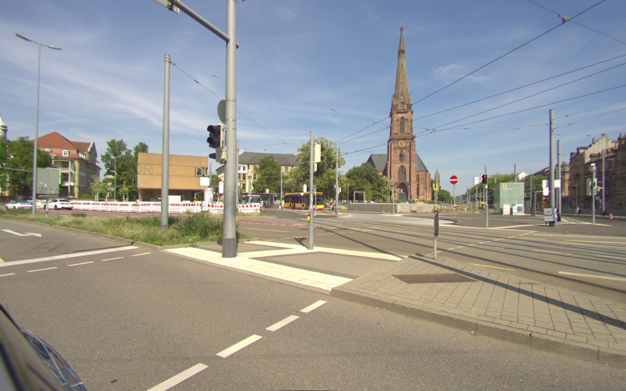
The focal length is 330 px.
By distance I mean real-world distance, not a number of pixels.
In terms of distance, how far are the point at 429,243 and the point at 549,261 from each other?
154 inches

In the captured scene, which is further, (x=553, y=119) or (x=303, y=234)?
(x=553, y=119)

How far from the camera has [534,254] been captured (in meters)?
9.07

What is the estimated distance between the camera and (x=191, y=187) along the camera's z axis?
4649cm

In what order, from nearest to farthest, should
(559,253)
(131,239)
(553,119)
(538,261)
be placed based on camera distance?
(538,261) < (559,253) < (131,239) < (553,119)

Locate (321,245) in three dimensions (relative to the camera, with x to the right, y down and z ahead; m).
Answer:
(0.45, 1.68, 11.05)

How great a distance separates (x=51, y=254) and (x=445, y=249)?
10990 mm

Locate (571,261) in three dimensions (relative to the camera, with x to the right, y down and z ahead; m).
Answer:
(6.33, 1.58, 7.84)

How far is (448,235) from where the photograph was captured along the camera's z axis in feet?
48.4

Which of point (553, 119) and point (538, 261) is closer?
point (538, 261)

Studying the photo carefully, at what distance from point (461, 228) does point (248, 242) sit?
12897 millimetres

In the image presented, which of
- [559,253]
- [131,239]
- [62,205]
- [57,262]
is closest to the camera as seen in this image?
[57,262]

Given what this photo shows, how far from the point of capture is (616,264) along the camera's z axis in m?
7.49

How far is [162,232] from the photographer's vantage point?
12341mm

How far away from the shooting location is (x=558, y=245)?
1141 centimetres

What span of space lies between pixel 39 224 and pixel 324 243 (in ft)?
51.5

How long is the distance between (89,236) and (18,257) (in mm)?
4524

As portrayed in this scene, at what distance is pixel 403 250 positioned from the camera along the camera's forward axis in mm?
9876

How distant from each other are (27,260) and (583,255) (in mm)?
14162

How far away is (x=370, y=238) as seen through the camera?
1288cm

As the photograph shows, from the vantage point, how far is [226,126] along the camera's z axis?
798 cm

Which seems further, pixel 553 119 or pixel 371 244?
pixel 553 119

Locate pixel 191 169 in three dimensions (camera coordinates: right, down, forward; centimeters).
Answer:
(-1668, -350, 4650)
